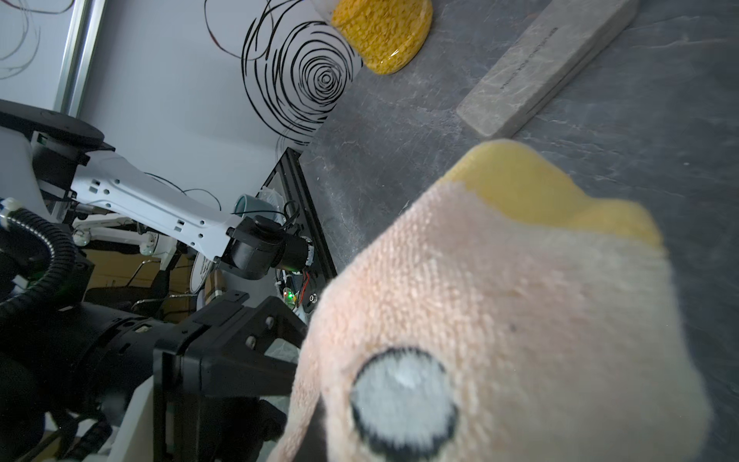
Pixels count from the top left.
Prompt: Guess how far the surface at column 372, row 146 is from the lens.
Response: Approximately 45.8 centimetres.

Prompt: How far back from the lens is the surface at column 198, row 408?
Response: Somewhere near 12.8 centimetres.

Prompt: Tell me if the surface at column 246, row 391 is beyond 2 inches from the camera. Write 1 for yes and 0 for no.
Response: 1

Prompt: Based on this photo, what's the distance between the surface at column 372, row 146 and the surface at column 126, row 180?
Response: It's about 36.0 centimetres.

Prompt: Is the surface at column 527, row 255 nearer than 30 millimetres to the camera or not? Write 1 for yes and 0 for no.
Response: 0

